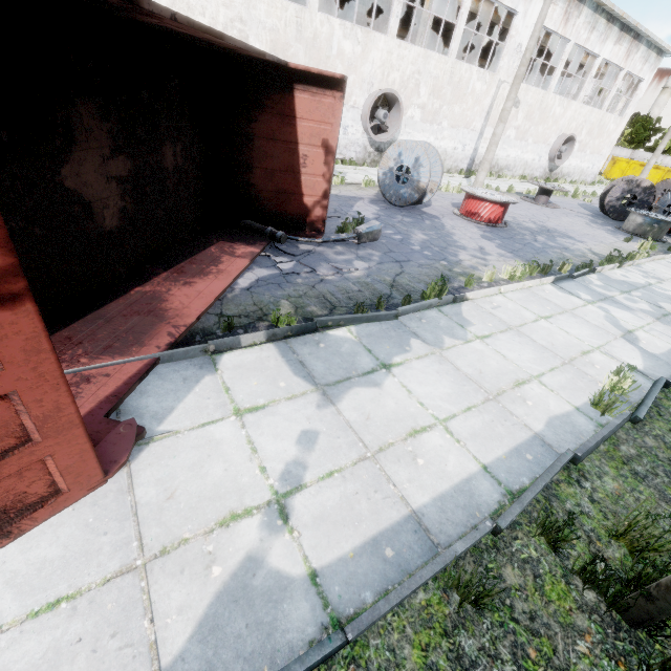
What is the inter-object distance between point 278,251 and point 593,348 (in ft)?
20.2

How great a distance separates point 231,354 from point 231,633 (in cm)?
272

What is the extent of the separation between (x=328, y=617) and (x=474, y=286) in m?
6.54

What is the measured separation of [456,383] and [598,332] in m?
3.97

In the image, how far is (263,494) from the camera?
2.83 metres

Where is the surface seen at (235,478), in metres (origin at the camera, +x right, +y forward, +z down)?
(-0.86, 2.90, 1.24)

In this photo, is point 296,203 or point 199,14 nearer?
point 296,203

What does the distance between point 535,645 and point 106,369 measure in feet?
14.1

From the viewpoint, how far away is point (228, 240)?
22.1ft

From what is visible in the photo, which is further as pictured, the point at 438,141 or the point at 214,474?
the point at 438,141

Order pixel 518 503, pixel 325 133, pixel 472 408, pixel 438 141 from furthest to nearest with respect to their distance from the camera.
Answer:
1. pixel 438 141
2. pixel 325 133
3. pixel 472 408
4. pixel 518 503

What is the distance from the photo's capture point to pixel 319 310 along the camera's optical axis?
5.37 metres

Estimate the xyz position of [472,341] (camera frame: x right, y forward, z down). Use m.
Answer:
(2.20, 5.39, 0.09)

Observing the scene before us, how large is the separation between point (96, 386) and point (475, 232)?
11028mm

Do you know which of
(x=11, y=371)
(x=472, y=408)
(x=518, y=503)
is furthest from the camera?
(x=472, y=408)

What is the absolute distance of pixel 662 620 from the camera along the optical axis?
7.77 feet

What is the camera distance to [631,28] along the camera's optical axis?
74.9 ft

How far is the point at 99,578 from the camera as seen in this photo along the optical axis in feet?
7.22

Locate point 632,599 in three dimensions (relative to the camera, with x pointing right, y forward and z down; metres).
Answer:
(2.15, 2.42, 1.90)

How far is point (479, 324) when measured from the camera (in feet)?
19.3

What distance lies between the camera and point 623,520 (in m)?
3.08

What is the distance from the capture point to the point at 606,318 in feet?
23.1

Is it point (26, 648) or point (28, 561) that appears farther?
point (28, 561)
